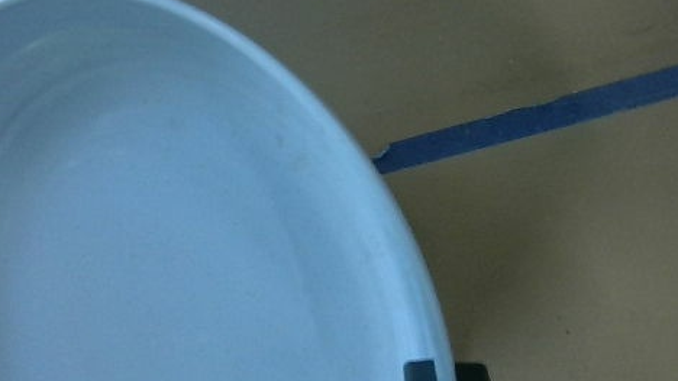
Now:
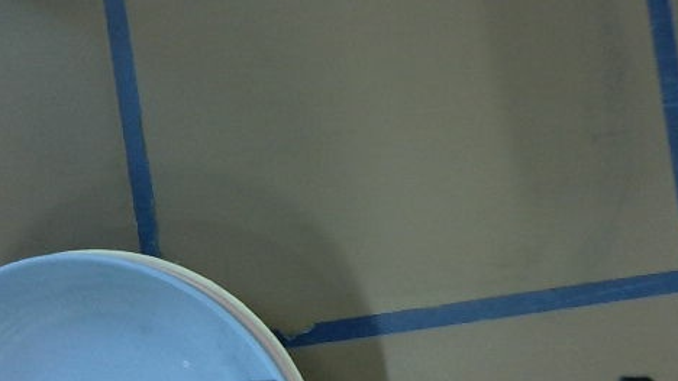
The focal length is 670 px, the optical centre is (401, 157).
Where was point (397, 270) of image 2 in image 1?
[493, 58]
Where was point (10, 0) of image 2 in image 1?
out of view
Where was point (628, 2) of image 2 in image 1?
out of view
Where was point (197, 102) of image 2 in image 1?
out of view
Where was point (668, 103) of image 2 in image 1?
out of view
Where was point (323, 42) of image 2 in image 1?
out of view
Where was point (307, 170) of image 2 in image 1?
out of view
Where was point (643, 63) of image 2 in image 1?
out of view
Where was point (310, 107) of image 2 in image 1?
out of view
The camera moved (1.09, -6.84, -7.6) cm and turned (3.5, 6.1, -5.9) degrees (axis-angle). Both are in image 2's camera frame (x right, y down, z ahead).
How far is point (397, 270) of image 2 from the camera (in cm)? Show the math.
Match in image 1: (493, 58)
Lens distortion: small
With the camera's turn undone = (493, 58) rotated by (-3.5, -6.1, 5.9) degrees = (428, 106)
Shift in y = 106 - 270 = -164 px
Pixels from centre = 106 - 157 = -51 px
Depth = (focal length * move down - pixels from centre * move ahead) / shift = (670 * (-6.84) - (-51) * (-7.6)) / (-164) = (-4582.8 - 387.6) / (-164) = -4970.4 / (-164) = 30.3 cm
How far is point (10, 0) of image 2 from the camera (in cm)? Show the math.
Match in image 1: out of view, so can't triangulate
Depth by eye ≈ 31.5 cm
